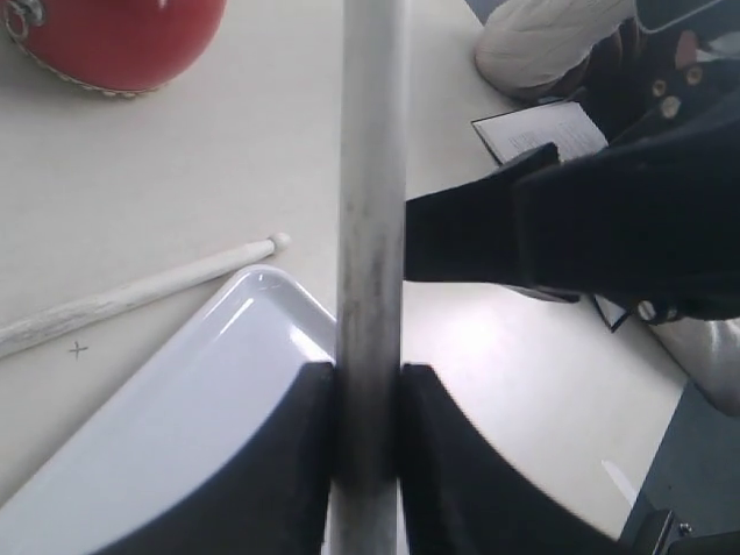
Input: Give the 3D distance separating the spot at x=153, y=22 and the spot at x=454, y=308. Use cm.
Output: Around 30.6 cm, point to point.
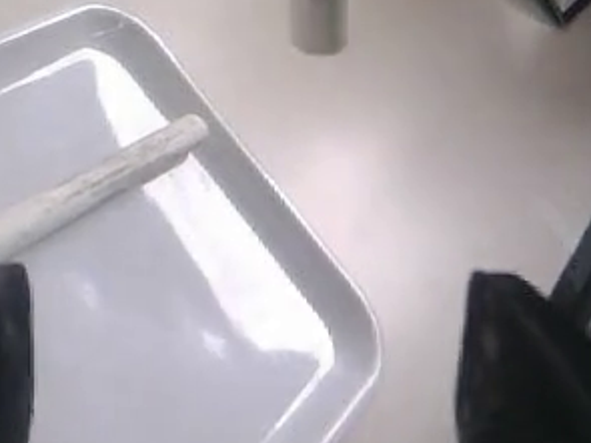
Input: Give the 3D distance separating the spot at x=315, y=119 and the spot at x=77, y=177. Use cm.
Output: Around 14.7 cm, point to point.
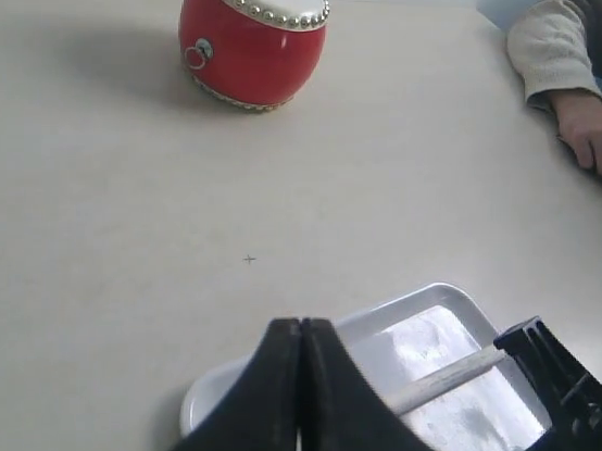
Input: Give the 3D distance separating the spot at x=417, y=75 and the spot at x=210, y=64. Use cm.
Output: Around 33.8 cm, point to point.
